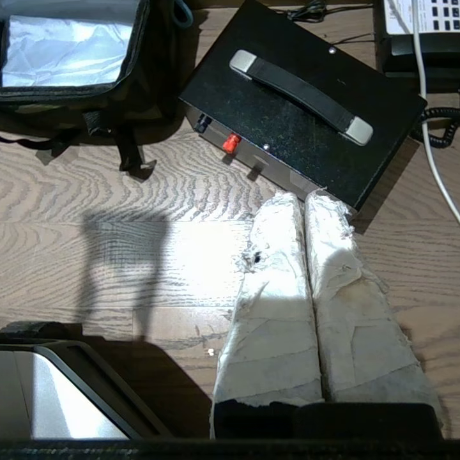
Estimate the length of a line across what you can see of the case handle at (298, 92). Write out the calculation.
Actual size ≈ 19.9 cm
Edges: (234, 54), (370, 136)
Size in pixels = √((370 − 234)² + (136 − 54)²) = 159 px
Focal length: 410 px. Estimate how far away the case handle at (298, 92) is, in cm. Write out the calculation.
Depth = focal length × actual size ÷ size in pixels = 410 × 19.9 ÷ 159 = 51.3 cm
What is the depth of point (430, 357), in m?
0.612
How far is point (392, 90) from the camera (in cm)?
50.8
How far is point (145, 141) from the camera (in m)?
0.664
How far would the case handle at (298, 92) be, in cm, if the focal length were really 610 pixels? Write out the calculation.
Depth = focal length × actual size ÷ size in pixels = 610 × 19.9 ÷ 159 = 76.3 cm
